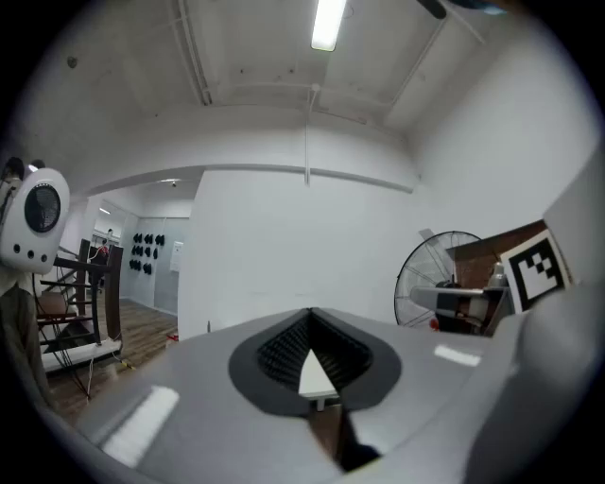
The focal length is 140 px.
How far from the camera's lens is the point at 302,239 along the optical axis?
1116mm

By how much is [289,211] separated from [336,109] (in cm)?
160.2

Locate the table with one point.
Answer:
(317,379)

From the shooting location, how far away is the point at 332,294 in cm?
103.9

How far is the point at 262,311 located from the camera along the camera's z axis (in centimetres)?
95.1

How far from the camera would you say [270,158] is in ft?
3.983

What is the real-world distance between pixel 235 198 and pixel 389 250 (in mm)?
1452

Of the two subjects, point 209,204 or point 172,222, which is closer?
point 209,204

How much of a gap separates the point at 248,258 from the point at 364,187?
1.268 meters

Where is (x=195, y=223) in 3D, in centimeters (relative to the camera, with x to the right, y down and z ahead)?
(-92.8, -14.3, 104.1)

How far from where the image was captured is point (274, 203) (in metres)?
1.161

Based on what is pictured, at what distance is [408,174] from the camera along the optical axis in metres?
1.433

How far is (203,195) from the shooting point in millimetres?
1110

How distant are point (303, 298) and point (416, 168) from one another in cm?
209.8

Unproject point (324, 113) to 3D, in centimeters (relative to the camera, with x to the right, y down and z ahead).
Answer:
(27.2, -166.1, 149.8)

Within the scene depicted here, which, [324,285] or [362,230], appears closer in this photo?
[324,285]

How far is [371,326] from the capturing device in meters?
0.076

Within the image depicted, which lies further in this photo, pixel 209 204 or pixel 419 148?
pixel 419 148
